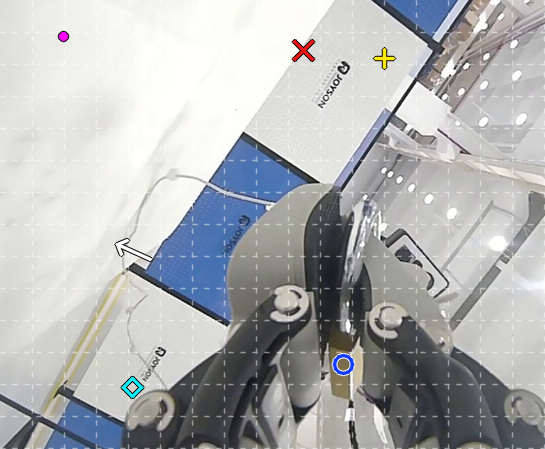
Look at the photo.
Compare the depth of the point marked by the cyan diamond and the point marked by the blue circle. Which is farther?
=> The point marked by the cyan diamond is more distant.
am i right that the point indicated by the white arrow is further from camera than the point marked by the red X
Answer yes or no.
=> no
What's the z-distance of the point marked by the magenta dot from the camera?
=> The point marked by the magenta dot sits about 0.16 m away.
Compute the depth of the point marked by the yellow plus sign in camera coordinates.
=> About 2.49 m from the camera.
